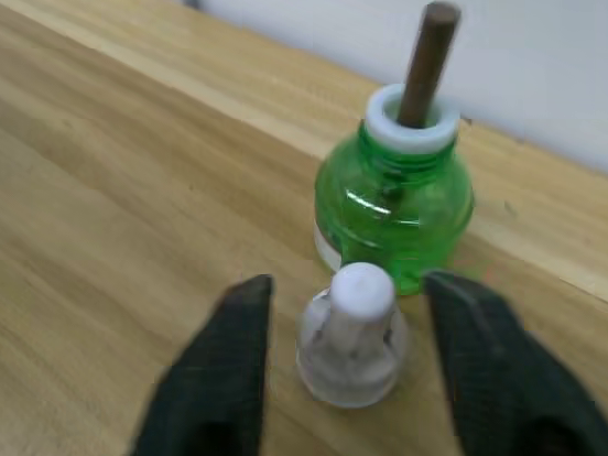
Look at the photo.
How far off is the small white cap at (x=353, y=333) from whoever took this picture? I need it in centimeters. 9.3cm
How far back from the lens is the spot at (x=484, y=139)? I need it in centimeters. 17.6cm
What's the camera's distance to the spot at (x=328, y=342)? I need it in centimeters. 10.1cm
Please tell me the depth of the spot at (x=305, y=120) as seen from the camera. I need it in centimeters. 18.8cm
Who is nearer to the camera, the spot at (x=115, y=145) or the spot at (x=22, y=230)? The spot at (x=22, y=230)
Estimate, in the real 3D scene, the distance from the spot at (x=539, y=220) to the small white cap at (x=353, y=333). I need it in centimeters. 10.0cm
Using depth, how far is the spot at (x=22, y=230) from the spot at (x=305, y=120)? I need it in centimeters. 11.7cm
Who is nearer to the camera, the spot at (x=44, y=442) or the spot at (x=539, y=220)? The spot at (x=44, y=442)
